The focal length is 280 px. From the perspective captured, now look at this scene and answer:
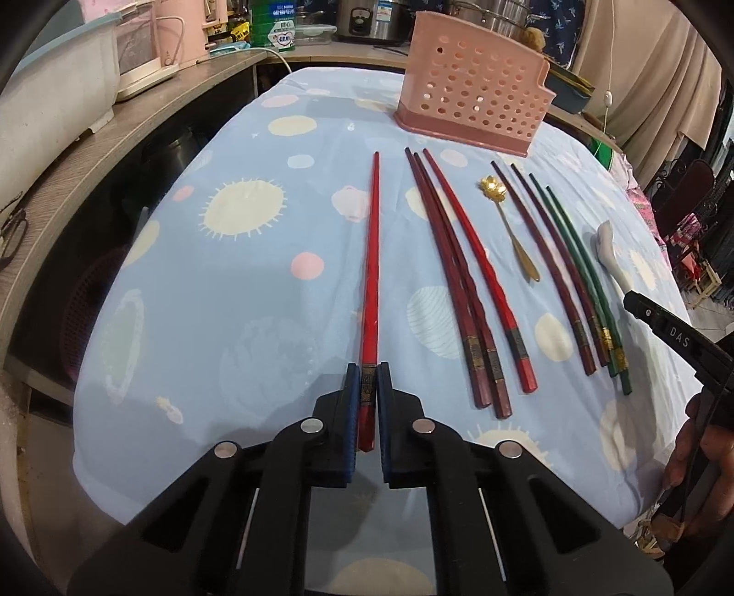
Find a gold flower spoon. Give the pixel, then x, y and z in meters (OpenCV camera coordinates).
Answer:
(509,225), at (0.120, -0.061, 0.213)

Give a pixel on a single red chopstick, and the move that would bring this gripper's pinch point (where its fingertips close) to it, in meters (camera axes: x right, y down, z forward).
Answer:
[373, 256], offset (0.003, -0.060, 0.041)

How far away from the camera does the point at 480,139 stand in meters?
0.282

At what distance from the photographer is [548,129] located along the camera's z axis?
44.4 centimetres

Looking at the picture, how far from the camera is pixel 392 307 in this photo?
0.513ft

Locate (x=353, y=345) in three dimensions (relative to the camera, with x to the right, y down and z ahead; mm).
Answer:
(-8, 25, 142)

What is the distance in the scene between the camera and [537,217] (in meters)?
0.228

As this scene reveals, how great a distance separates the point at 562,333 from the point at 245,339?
0.201 meters

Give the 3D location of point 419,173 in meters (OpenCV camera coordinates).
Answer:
(0.045, -0.108, 0.228)

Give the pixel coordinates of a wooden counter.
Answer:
[137,119]

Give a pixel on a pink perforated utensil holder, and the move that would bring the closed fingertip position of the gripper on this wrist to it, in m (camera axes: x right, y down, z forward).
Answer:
(472, 103), offset (0.115, -0.248, 0.111)

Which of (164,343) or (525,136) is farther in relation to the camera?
(525,136)

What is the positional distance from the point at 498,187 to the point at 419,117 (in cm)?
12.1

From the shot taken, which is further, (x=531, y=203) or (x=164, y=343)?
(x=531, y=203)

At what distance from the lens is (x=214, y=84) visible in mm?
294

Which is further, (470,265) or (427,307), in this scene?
(470,265)

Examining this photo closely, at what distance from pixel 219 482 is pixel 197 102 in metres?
0.646

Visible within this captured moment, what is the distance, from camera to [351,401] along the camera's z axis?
0.295 ft

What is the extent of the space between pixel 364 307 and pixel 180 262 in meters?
0.124

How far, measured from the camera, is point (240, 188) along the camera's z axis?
196 mm

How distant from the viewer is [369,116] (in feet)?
0.928
